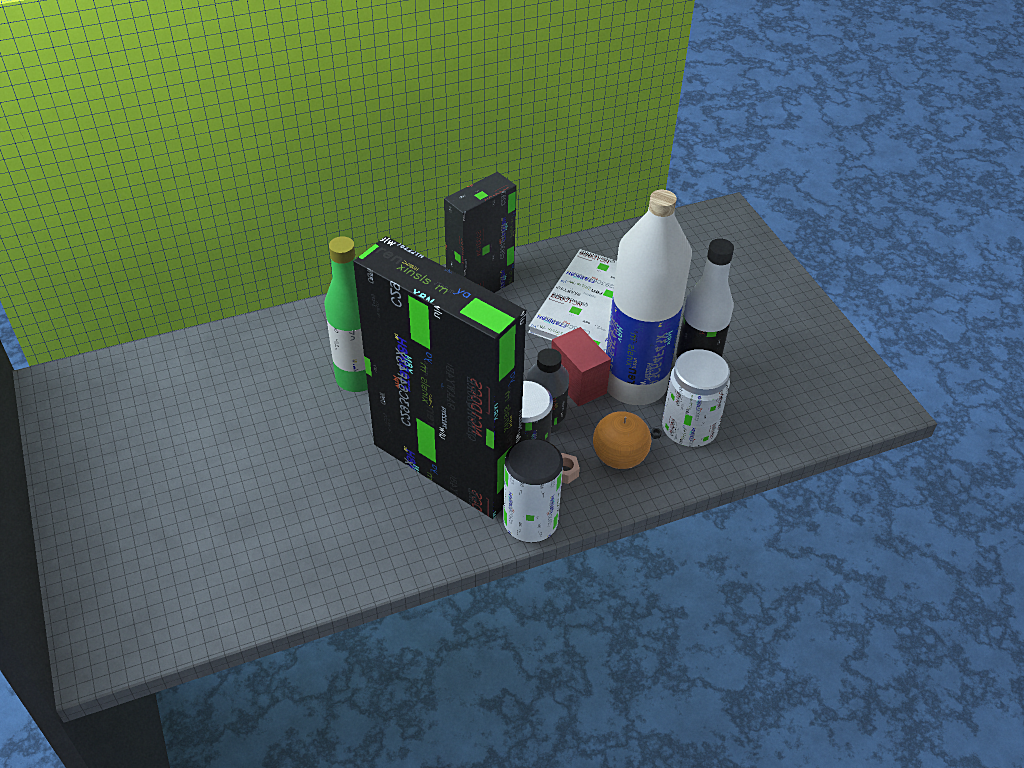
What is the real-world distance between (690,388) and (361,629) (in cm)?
108.6

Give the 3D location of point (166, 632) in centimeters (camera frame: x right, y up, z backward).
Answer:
(-38.4, -27.6, -122.0)

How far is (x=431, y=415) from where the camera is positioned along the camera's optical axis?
1.271m

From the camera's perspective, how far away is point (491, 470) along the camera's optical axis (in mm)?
1262

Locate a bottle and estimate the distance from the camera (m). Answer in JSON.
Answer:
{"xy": [709, 304], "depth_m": 1.367}

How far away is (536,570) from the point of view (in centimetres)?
226.5

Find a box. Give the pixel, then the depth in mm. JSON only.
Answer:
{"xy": [482, 232], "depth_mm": 1498}

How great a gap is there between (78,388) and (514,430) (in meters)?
0.616

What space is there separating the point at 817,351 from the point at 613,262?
1.058 ft

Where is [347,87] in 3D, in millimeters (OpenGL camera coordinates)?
(-246, 443, -1642)

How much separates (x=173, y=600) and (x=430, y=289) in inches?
18.39

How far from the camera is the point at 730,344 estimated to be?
154.1cm

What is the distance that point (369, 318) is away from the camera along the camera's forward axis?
4.021 feet

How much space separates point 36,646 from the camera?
1147 millimetres

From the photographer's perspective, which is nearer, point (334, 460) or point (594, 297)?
point (334, 460)

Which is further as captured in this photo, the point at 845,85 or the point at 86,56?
the point at 845,85

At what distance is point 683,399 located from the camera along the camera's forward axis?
53.20 inches

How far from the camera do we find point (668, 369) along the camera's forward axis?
1437mm

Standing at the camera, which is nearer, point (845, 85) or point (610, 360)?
point (610, 360)
